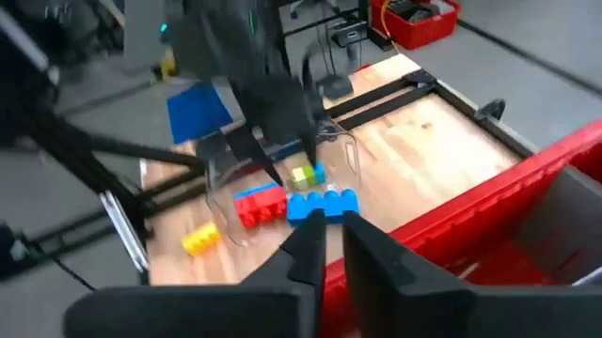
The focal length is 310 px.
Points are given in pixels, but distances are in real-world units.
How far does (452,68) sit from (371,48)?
0.635 metres

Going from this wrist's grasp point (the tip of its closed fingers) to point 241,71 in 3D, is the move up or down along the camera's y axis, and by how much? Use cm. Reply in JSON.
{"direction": "up", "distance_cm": 11.0}

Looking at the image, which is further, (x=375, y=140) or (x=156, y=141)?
(x=156, y=141)

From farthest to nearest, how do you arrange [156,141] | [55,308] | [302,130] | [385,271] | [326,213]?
1. [156,141]
2. [55,308]
3. [326,213]
4. [302,130]
5. [385,271]

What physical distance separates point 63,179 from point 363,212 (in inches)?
81.56

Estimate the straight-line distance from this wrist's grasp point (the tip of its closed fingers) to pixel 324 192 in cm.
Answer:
48.7

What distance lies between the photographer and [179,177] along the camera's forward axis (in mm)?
664

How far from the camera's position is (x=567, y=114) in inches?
65.50

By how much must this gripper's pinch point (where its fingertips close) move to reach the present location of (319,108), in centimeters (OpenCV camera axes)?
(0.4, -8.6, 22.5)

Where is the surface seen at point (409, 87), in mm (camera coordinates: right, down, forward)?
(259, -206, 760)

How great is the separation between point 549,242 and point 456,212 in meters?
0.197

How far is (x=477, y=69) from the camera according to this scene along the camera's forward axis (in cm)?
201.5

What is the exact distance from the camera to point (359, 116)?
0.718 meters

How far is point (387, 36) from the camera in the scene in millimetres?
2339

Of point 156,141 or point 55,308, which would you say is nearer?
point 55,308

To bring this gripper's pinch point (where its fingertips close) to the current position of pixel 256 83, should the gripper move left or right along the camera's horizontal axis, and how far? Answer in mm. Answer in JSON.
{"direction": "left", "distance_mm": 59}

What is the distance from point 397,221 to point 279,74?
35.8 centimetres

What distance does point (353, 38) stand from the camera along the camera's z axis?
2.455 metres

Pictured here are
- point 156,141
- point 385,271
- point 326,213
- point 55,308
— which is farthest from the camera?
point 156,141

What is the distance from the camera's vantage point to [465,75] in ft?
6.543

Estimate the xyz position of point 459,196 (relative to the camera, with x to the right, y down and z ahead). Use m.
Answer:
(0.168, 0.029, 0.333)

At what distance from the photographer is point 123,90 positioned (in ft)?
8.361

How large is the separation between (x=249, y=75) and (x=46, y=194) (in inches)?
84.46

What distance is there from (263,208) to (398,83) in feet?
1.548

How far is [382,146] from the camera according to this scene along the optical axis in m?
0.658

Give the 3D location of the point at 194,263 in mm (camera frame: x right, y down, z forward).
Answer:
(-201, 168, 548)

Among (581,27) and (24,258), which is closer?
(24,258)
